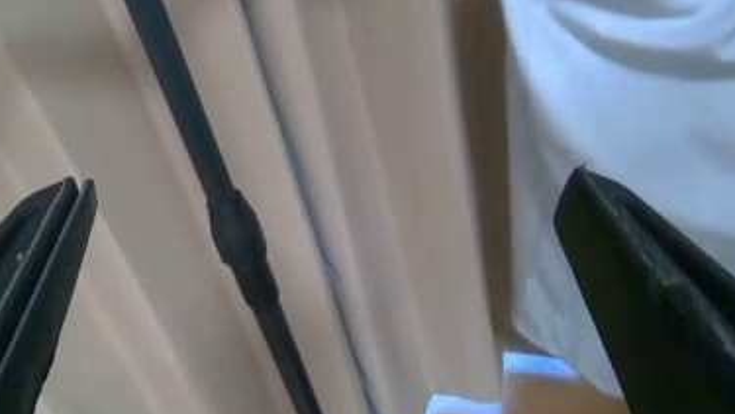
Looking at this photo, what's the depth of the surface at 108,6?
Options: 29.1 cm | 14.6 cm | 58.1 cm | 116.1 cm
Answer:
58.1 cm
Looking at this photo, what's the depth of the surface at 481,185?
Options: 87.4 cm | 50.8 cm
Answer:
87.4 cm
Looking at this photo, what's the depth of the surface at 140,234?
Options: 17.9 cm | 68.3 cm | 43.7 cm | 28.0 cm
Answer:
68.3 cm
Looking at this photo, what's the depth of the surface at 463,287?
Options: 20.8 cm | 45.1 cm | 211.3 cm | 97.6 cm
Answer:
97.6 cm
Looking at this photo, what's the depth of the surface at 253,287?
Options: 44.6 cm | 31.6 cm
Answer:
44.6 cm
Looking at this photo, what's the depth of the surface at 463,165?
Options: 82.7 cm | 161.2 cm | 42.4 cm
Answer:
82.7 cm
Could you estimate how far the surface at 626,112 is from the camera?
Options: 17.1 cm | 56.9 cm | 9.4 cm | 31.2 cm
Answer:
56.9 cm
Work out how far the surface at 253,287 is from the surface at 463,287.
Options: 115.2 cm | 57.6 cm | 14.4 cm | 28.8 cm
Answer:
57.6 cm
